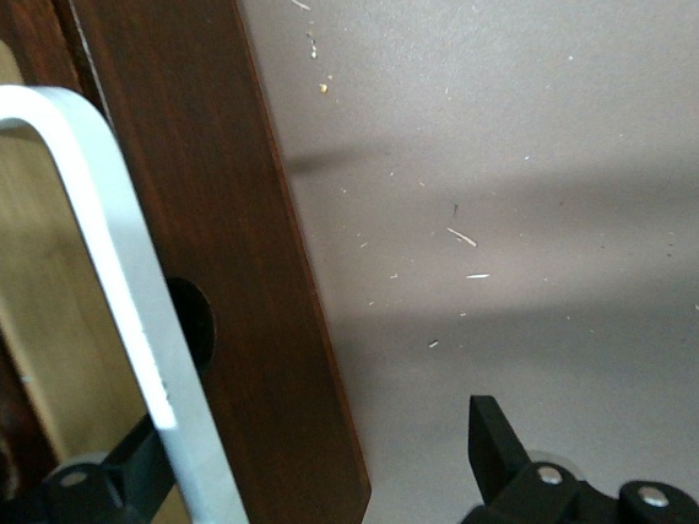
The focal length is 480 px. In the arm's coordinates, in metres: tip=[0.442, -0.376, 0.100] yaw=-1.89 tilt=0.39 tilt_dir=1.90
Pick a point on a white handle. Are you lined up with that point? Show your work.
White handle: pixel (77, 136)
Where the gripper would land: (399, 288)
Error right in the picture ≈ -0.041 m
Error up in the picture ≈ 0.099 m
Picture right, in the arm's axes = (cos(yaw), sin(yaw)) = (cos(-1.89), sin(-1.89)) = (-0.314, -0.949)
Picture up, in the arm's axes = (-sin(yaw), cos(yaw)) = (0.949, -0.314)
Move = error right × picture right + error up × picture up = -0.041 × (-0.314, -0.949) + 0.099 × (0.949, -0.314) = (0.107, 0.008) m
Goal = tip + move = (0.442, -0.376) + (0.107, 0.008) = (0.549, -0.368) m
Distance to move = √(0.107² + 0.008²) = 0.107 m
Lined up (within 0.02 m)? 0.107 ≥ 0.02, so no
